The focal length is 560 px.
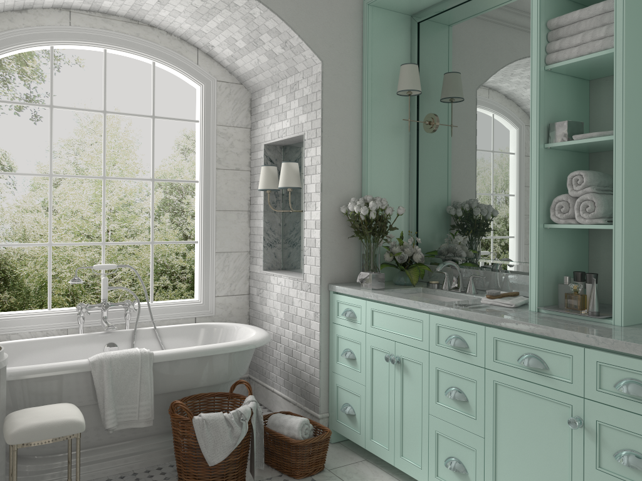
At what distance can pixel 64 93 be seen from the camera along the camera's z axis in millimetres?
8870

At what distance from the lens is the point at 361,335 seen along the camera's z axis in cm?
368

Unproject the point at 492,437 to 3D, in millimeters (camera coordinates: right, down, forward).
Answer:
(845, 1087, 2737)

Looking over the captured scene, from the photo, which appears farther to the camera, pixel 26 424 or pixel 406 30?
pixel 406 30

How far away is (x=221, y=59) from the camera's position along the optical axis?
4769mm

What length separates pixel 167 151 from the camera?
32.0ft

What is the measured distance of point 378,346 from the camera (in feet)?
11.6

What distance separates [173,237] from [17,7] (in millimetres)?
6117

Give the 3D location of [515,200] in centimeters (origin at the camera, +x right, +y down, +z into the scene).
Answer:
(123, -11, 350)

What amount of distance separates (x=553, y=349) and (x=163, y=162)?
8.32 metres

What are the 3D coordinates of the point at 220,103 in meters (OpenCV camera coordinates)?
(-0.88, -1.00, 4.86)

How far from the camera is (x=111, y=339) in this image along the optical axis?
411cm

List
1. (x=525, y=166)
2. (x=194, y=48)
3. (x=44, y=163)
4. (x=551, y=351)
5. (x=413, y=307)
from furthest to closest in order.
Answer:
(x=44, y=163), (x=194, y=48), (x=525, y=166), (x=413, y=307), (x=551, y=351)

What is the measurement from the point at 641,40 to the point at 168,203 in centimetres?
833

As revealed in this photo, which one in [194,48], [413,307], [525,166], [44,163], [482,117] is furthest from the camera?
[44,163]

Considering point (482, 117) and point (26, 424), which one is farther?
point (482, 117)

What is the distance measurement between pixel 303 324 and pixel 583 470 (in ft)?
7.34

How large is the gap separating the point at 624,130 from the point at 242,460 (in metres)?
2.71

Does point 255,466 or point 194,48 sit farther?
point 194,48

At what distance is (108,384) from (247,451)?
930 mm

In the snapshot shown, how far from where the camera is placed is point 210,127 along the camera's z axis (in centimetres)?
482

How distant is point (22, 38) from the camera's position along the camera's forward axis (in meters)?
4.06

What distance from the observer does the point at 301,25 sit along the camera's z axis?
390 cm
